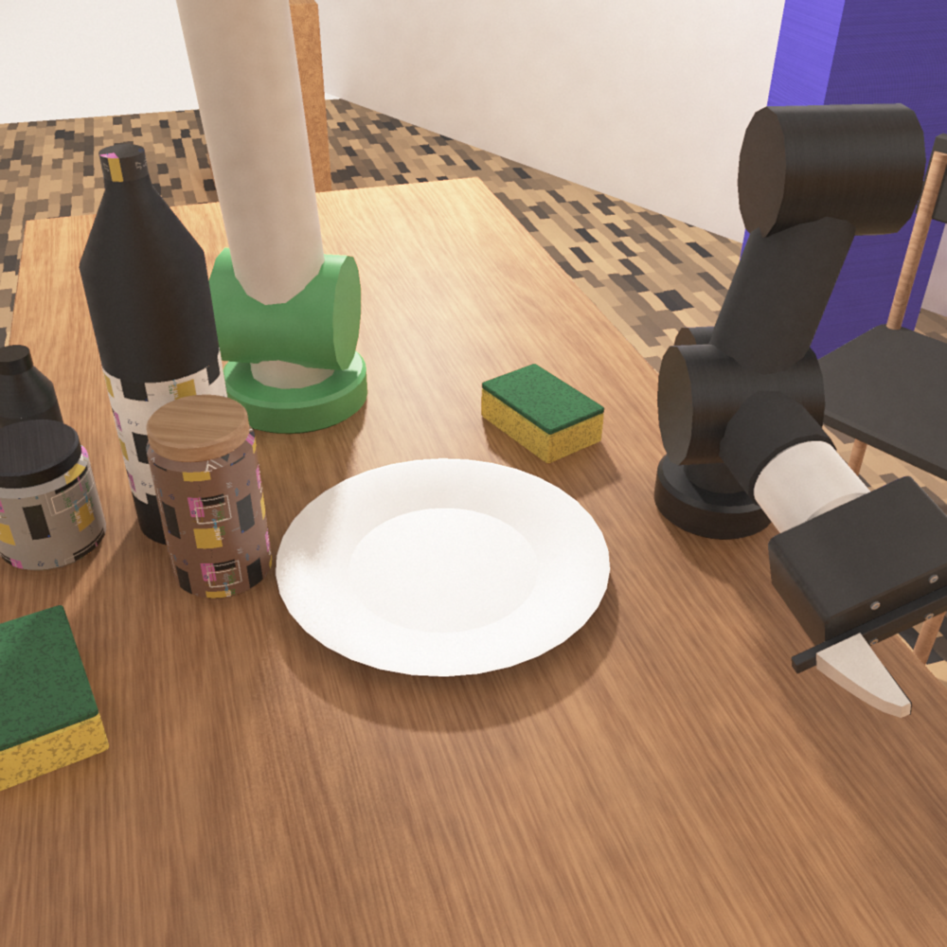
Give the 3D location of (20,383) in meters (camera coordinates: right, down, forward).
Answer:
(-0.380, -0.076, 0.841)

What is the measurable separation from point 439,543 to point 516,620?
0.112m

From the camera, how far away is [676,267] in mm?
3428

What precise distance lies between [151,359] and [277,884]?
1.218 feet

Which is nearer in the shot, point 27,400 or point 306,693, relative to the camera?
point 306,693

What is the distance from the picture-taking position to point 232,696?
69.4 centimetres

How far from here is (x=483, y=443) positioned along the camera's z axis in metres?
0.953

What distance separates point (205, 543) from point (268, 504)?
0.463 feet

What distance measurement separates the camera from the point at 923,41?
229.3cm

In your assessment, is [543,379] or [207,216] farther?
[207,216]

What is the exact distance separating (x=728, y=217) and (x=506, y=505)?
304.0 centimetres

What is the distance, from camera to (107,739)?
66.3cm

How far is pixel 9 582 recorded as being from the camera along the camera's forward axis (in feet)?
2.581

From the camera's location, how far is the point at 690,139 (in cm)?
360.1

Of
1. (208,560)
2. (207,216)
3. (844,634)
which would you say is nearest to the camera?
(844,634)

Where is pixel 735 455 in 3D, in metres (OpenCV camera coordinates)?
(0.163, -0.011, 0.624)

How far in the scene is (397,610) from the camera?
0.759 m
